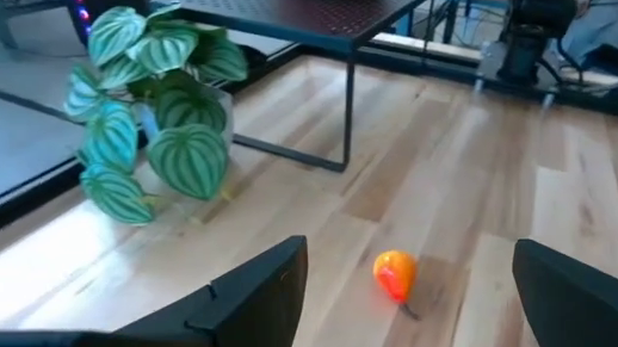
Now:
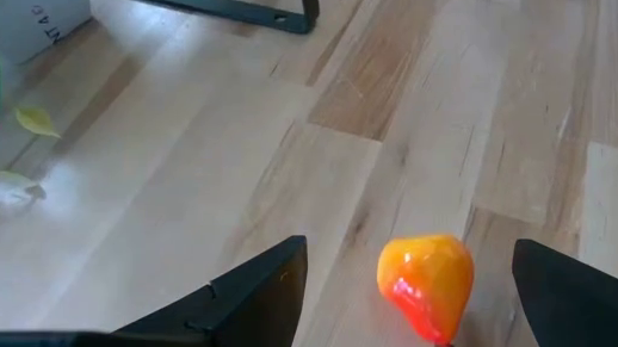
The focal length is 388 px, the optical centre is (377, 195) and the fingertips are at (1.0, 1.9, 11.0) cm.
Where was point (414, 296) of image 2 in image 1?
[389, 274]
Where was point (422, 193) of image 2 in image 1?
[396, 246]
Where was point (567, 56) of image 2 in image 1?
[475, 194]
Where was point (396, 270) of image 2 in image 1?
[382, 264]
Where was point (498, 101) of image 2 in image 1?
[437, 212]
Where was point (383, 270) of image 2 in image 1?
[376, 266]
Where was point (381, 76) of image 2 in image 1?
[380, 195]
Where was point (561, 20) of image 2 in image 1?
[474, 178]
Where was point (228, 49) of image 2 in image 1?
[299, 176]
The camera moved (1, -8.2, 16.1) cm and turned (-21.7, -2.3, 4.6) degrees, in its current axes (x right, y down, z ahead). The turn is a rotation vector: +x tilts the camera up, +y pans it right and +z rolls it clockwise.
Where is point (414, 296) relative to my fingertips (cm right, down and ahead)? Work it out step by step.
Match in image 1: (389, 274)
Lens distortion: small
With the camera's turn undone = (389, 274) rotated by (21.7, 2.3, -4.6) degrees = (405, 124)
Disparity in y = 124 − 296 = -172 px
Pixels from centre = 124 − 195 = -71 px
Depth = (focal length × move down − pixels from centre × move ahead) / disparity = (388 × (-8.2) − (-71) × 16.1) / (-172) = (-3181.6 − (-1143.1)) / (-172) = -2038.5 / (-172) = 11.9 cm
Right of the camera = (x − centre x) × depth / focal length = (414 − 377) × 11.9 / 388 = 1.1 cm
Down from the camera = (y − centre y) × depth / focal length = (296 − 195) × 11.9 / 388 = 3.1 cm
Offset = (right, down, depth) − fingertips = (1.1, 3.1, 11.9) − (1.0, 1.9, 11.0) = (0.1, 1.2, 0.9) cm
Between the fingers? maybe
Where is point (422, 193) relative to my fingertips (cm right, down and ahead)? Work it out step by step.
Match in image 1: (396, 246)
Lens distortion: small
With the camera's turn undone = (396, 246) rotated by (21.7, 2.3, -4.6) degrees = (411, 94)
Disparity in y = 94 − 193 = -99 px
Pixels from centre = 94 − 195 = -101 px
Depth = (focal length × move down − pixels from centre × move ahead) / disparity = (388 × (-8.2) − (-101) × 16.1) / (-99) = (-3181.6 − (-1626.1)) / (-99) = -1555.5 / (-99) = 15.7 cm
Right of the camera = (x − centre x) × depth / focal length = (422 − 377) × 15.7 / 388 = 1.8 cm
Down from the camera = (y − centre y) × depth / focal length = (193 − 195) × 15.7 / 388 = -0.1 cm
Offset = (right, down, depth) − fingertips = (1.8, -0.1, 15.7) − (1.0, 1.9, 11.0) = (0.8, -2.0, 4.7) cm
Between the fingers? no
